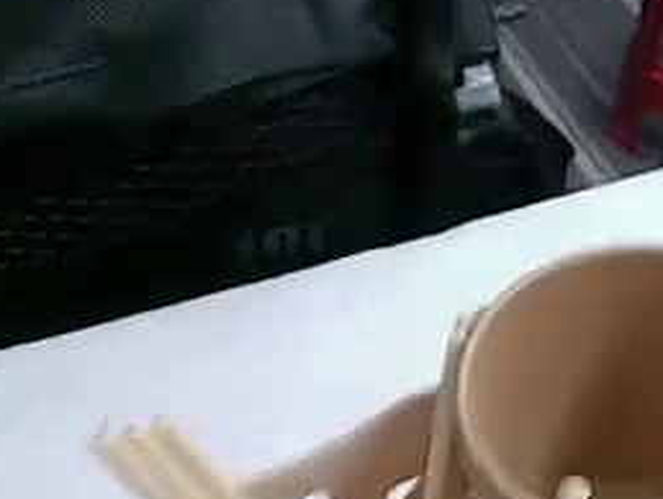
**Quick one: depth of the dark chair at pixel [50, 21]? Tell me briefly.**
27 inches, roughly.

**Farther one, the cups at pixel [651, 392] or pixel [404, 153]? Answer in a sentence.**
Pixel [404, 153] is further.

**farther from camera: pixel [160, 279] or pixel [181, 394]? Answer in a sentence.**
It's pixel [160, 279].

**What depth does the camera see pixel [291, 325] at? Tell me briefly.**
Close to 20 inches.

**Need depth of pixel [250, 163] from the camera. Answer in a sentence.**
The camera is 31 inches from pixel [250, 163].

**Pixel [543, 258] — depth? Tell me briefly.**
About 20 inches.

**distance from the cups at pixel [651, 392] to pixel [404, 153]? Answer in a sentence.**
That's roughly 21 inches.

